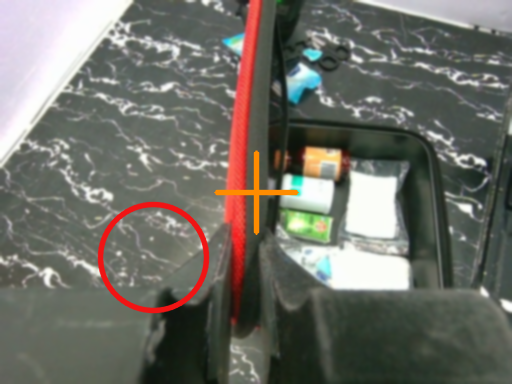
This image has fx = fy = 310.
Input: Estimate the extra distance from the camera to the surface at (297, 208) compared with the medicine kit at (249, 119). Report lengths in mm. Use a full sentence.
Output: The depth of the surface at (297, 208) exceeds that of the medicine kit at (249, 119) by 279 mm.
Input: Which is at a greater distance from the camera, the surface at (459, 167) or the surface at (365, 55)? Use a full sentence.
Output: As for the surface at (459, 167) and the surface at (365, 55), the farther away is the surface at (365, 55).
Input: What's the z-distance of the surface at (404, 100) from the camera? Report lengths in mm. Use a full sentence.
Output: The surface at (404, 100) appears at a camera distance of 506 mm.
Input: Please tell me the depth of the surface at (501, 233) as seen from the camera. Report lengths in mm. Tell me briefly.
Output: The surface at (501, 233) is at a depth of 419 mm.
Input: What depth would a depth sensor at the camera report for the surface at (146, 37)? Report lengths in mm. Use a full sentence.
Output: In this image, the depth of the surface at (146, 37) is roughly 589 mm.
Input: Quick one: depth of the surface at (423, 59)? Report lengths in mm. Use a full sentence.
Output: The distance between the lens and the surface at (423, 59) is 537 mm.
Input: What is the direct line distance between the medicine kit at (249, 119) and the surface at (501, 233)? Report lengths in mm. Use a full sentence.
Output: The segment joining the medicine kit at (249, 119) and the surface at (501, 233) has a length of 452 mm.
